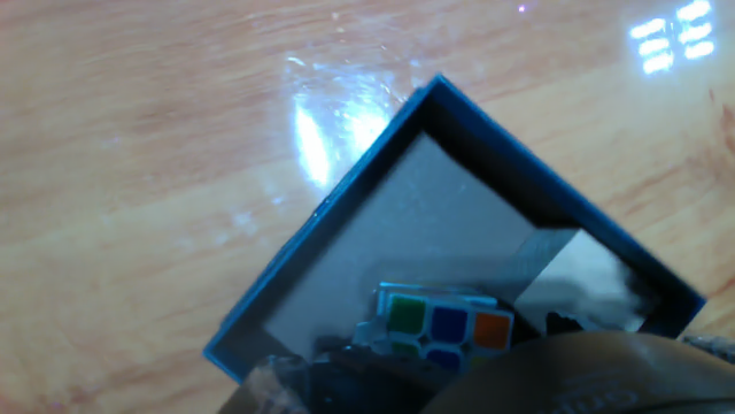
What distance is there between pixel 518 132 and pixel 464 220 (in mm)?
57

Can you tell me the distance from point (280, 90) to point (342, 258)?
9.8 centimetres

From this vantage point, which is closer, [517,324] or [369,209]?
[517,324]

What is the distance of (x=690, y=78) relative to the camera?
28.9 cm

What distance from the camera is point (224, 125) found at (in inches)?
11.21

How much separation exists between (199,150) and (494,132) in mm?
161

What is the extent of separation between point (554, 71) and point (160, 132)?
218 mm

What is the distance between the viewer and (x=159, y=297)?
283mm

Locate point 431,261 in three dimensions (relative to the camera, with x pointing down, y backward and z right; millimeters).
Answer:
(28, -281, 30)

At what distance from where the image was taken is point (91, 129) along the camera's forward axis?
284 millimetres

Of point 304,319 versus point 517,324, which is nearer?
point 517,324

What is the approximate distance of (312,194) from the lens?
28.5cm

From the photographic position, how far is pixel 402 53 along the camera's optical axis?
0.287 meters

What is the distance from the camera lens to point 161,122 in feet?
0.932

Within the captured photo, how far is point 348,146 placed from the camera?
0.286m

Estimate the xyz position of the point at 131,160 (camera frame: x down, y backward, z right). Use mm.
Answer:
(-27, -284, -132)

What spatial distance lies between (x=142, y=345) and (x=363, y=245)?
0.131 metres

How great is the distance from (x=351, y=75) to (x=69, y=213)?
0.171 metres

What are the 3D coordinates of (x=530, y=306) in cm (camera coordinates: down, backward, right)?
(4.2, -22.8, 6.8)

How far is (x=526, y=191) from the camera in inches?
10.14
